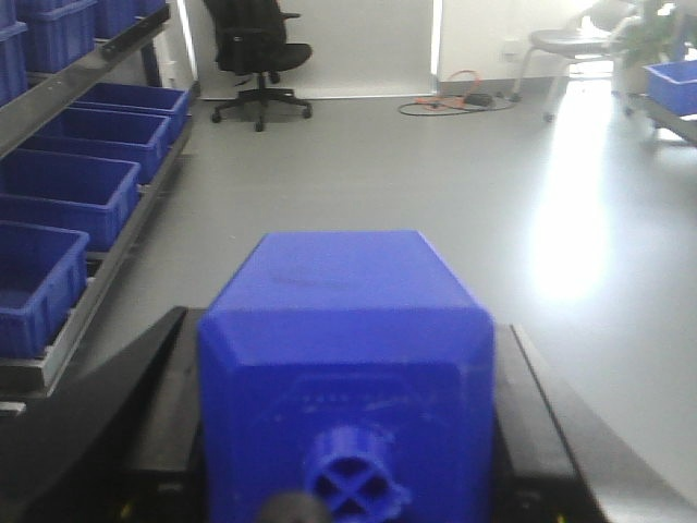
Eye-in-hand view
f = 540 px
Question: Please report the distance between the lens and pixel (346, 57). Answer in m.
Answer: 3.62

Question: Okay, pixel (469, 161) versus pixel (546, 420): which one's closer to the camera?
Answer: pixel (546, 420)

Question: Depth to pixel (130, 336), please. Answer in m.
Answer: 1.64

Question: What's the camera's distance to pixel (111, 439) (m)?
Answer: 0.08

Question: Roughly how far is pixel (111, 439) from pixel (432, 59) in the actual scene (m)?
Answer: 3.82

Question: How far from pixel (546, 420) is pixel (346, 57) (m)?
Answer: 3.74

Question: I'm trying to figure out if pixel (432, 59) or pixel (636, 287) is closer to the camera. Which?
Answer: pixel (636, 287)

